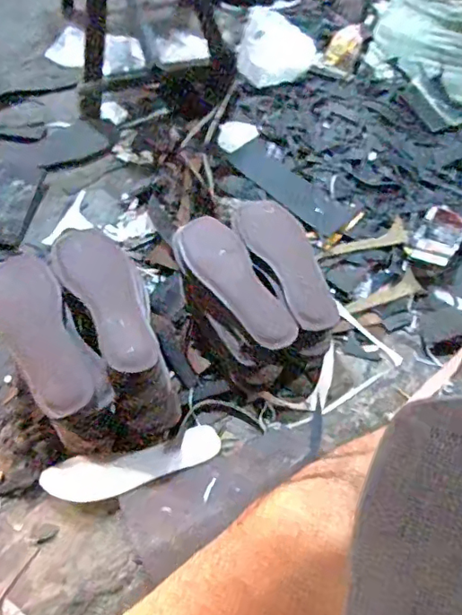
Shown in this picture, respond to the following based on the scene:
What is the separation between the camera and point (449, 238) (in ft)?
2.739

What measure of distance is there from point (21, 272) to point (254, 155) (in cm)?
45.4

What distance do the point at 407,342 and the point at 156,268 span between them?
42.2cm

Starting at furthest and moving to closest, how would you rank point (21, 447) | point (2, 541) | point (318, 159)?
point (318, 159) > point (21, 447) > point (2, 541)

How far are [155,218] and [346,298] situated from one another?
35.0 cm

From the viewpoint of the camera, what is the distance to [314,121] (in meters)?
1.002

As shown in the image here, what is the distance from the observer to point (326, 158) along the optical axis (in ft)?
3.080

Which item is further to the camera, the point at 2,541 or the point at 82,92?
the point at 82,92

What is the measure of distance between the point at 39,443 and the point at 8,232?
389 mm

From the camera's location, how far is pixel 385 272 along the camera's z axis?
841 millimetres

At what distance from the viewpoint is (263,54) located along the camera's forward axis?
41.81 inches

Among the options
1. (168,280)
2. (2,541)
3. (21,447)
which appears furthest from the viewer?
(168,280)

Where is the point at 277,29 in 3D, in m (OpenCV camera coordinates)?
(0.097, -0.576, 1.085)

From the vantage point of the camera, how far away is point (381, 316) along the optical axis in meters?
0.811

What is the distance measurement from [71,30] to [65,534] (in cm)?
106.4

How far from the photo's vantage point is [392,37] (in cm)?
108.3

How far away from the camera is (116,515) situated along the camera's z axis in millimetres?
619

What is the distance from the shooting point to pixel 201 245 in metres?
0.753

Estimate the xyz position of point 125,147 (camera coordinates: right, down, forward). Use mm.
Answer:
(-206, -312, 1020)

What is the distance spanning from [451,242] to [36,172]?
2.439 feet

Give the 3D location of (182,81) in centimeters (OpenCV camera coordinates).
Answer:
(-9.6, -44.9, 104.1)

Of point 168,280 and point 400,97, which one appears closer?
point 168,280

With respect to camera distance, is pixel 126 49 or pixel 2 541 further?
pixel 126 49
